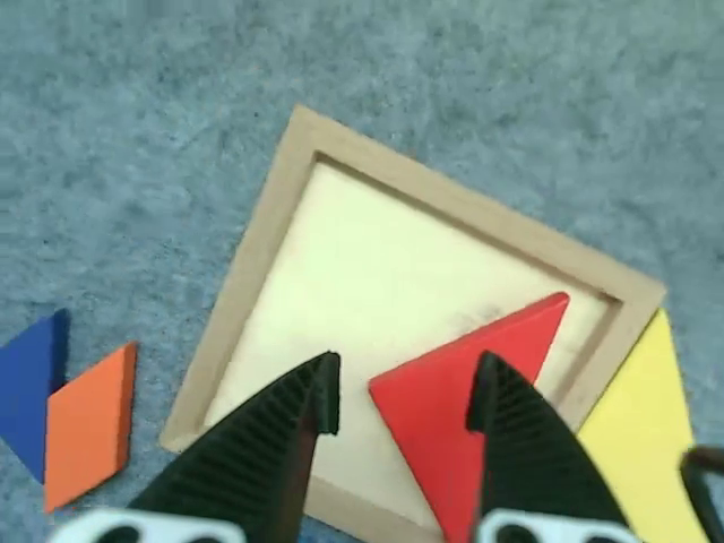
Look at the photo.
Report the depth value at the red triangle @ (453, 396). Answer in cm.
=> About 16.2 cm.
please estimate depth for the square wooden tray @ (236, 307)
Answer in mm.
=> About 163 mm.
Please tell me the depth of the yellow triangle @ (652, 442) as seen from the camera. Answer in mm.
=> About 162 mm.
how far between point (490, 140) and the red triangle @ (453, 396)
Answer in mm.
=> About 80 mm.
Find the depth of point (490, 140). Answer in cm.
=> About 15.4 cm.
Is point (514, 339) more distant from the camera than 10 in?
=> No.
